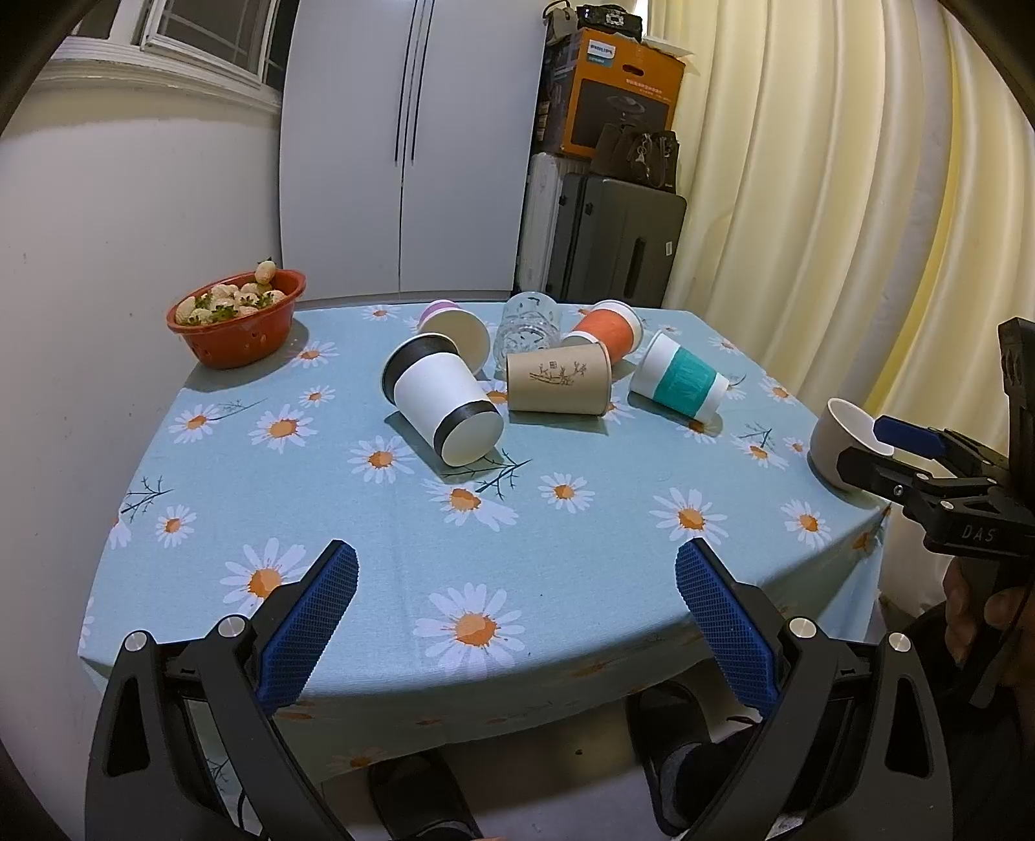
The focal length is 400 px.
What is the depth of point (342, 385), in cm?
37.2
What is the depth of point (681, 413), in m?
0.405
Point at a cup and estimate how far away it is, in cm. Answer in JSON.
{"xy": [425, 378], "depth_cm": 29.0}
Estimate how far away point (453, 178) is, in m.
1.338
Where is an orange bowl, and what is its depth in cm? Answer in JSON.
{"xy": [235, 343], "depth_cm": 34.0}
